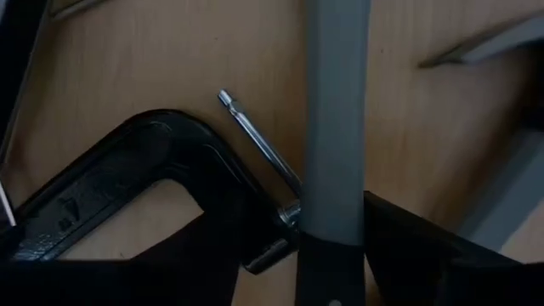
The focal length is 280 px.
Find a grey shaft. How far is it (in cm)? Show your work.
Position in the image: (331, 212)
Edges: (308, 121), (363, 122)
Size in the image = sqrt((363 - 308)^2 + (122 - 121)^2) = 55 px
True size: about 1.8 cm
Depth = focal length * true size / size in the image = 280 * 1.8 / 55 = 9.2 cm
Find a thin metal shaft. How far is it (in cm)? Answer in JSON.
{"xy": [280, 165], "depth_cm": 11.1}
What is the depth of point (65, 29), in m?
0.106
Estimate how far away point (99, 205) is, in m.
0.111
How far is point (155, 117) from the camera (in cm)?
10.5
